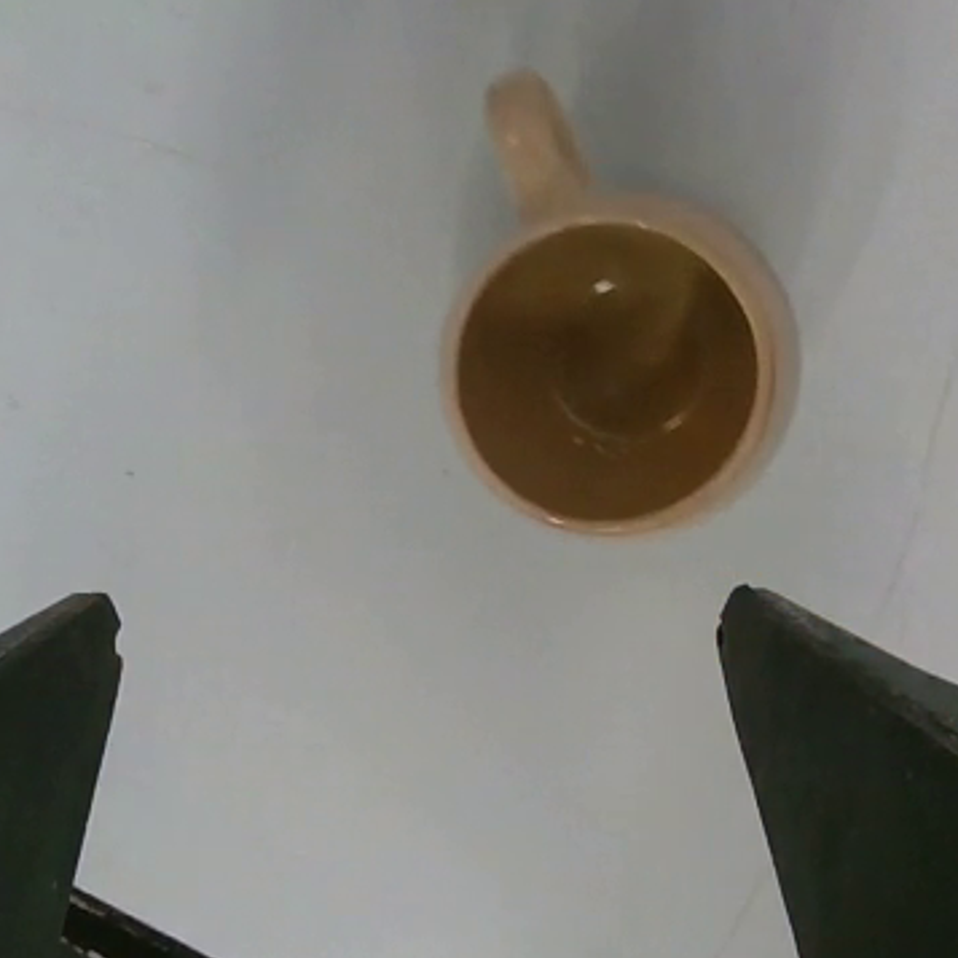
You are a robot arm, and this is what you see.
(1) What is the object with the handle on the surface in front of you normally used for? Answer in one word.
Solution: Drinking
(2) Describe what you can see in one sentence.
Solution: A tan mug with a brown-looking interior stands on a pale grey surface, with two dark gripper fingers at the lower edges of the view.
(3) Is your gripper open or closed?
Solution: Your question's answer is that my gripper is open.
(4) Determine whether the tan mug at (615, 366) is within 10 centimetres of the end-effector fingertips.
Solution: no
